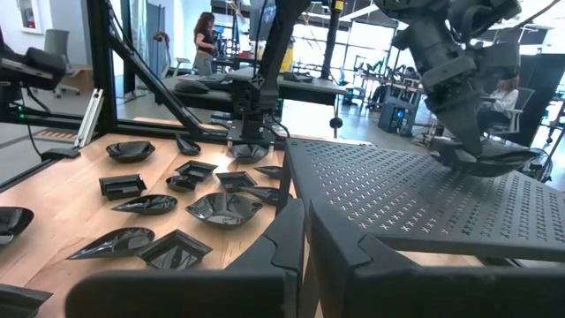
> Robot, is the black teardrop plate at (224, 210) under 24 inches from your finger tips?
Yes.
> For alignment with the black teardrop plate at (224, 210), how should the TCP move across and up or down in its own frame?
Left 3.6 inches, then down 6.0 inches.
